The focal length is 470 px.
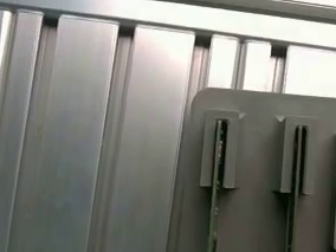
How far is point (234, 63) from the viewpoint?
0.244 metres

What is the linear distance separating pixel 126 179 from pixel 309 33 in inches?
4.79

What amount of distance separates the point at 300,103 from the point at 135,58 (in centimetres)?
8.8

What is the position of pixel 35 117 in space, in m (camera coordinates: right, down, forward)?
(-0.067, -0.004, 0.254)

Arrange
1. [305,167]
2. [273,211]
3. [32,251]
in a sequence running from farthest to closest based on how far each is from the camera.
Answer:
1. [32,251]
2. [273,211]
3. [305,167]

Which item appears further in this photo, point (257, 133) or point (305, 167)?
point (257, 133)

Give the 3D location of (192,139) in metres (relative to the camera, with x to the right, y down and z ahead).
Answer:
(0.013, 0.007, 0.238)

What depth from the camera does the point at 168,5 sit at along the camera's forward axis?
0.827ft

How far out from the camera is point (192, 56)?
249 millimetres

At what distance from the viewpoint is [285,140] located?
20.6 centimetres

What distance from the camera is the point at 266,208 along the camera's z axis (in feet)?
0.734

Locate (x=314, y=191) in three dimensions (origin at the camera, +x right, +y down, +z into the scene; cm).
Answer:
(7.2, 3.2, 22.0)

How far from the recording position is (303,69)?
238 mm

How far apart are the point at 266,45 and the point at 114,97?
0.084m

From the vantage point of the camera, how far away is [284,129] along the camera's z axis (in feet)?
0.680

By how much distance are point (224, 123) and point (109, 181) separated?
0.071 metres

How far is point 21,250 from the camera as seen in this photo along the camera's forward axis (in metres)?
0.245

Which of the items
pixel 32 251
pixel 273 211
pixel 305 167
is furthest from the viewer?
pixel 32 251

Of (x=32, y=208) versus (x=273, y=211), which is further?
(x=32, y=208)

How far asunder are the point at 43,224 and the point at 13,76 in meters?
0.078

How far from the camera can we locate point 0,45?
0.854ft

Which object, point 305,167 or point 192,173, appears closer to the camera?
point 305,167
